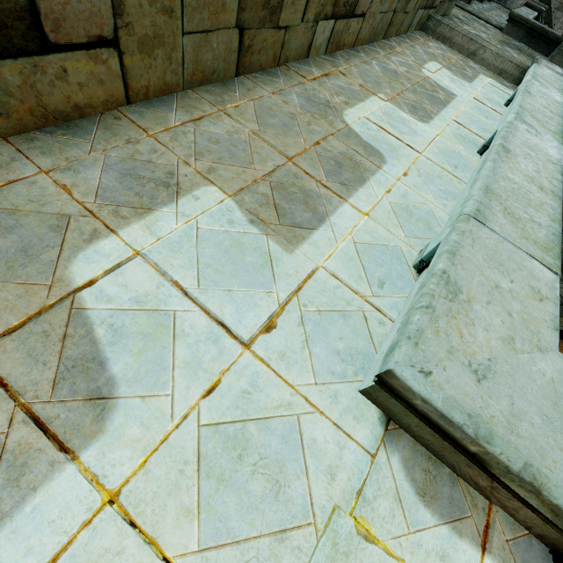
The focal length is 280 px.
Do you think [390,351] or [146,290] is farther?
[146,290]

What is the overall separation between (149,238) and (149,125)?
4.49 feet

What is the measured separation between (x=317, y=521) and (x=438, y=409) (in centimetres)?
82

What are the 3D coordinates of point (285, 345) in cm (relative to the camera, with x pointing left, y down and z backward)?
(-3, 42, -184)

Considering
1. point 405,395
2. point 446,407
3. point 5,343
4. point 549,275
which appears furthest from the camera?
point 549,275

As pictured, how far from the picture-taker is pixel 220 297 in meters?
1.88

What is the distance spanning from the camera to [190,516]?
1275 mm

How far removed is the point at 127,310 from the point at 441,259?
79.1 inches

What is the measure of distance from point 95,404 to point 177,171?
1864mm

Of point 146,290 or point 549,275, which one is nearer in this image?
point 146,290

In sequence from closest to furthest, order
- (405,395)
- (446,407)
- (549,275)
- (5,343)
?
1. (446,407)
2. (405,395)
3. (5,343)
4. (549,275)

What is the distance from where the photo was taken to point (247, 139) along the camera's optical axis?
295 centimetres

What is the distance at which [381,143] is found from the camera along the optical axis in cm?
371

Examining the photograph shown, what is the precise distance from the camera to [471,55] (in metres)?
7.81

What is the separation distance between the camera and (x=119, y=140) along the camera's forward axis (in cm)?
245

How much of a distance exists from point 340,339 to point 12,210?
2.33 m

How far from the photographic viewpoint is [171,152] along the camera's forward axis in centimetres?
253

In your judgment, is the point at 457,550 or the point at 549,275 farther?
the point at 549,275

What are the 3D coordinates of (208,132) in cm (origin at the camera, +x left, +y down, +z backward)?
(74, -150, -283)

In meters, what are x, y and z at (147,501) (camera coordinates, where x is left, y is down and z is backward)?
(0.60, 0.99, -1.26)

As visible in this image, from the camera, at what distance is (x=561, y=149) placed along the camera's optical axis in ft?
12.2

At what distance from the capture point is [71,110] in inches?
93.0

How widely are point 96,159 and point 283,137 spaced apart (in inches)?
72.8
